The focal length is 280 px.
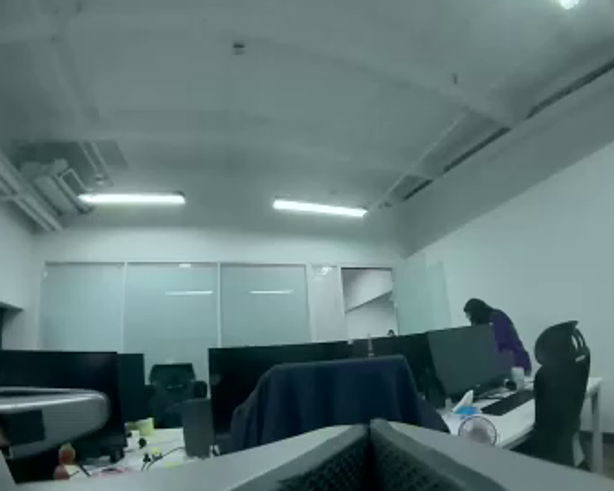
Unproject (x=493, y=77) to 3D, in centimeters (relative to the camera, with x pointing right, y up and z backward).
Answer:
(189.5, 190.3, -240.6)

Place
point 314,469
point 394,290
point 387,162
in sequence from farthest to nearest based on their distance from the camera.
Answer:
point 394,290 → point 387,162 → point 314,469

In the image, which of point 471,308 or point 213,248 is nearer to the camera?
point 471,308

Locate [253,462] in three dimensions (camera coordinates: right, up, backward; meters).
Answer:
(-0.018, -0.061, -0.066)

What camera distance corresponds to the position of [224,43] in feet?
7.829

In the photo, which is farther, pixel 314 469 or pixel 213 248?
pixel 213 248

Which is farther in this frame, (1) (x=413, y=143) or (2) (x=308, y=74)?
(1) (x=413, y=143)

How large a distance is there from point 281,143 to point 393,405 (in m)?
3.567

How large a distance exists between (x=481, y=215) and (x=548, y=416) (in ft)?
10.465

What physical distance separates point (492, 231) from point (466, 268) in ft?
2.091

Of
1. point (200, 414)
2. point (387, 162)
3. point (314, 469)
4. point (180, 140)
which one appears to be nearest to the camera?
point (314, 469)

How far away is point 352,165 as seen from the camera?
426.5cm

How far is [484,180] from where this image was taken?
3356 mm

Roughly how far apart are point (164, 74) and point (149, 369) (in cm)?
336.2

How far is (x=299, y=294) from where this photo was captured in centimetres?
415.3

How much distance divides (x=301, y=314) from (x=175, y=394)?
2293 mm

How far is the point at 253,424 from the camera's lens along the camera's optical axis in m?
0.446

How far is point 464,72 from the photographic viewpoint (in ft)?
7.972

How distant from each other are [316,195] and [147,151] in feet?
8.590

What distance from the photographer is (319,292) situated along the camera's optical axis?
424.5cm

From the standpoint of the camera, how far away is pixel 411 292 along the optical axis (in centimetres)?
431.3

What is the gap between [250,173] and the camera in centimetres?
442.8

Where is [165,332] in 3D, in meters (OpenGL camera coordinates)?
(-1.894, -1.086, -3.495)
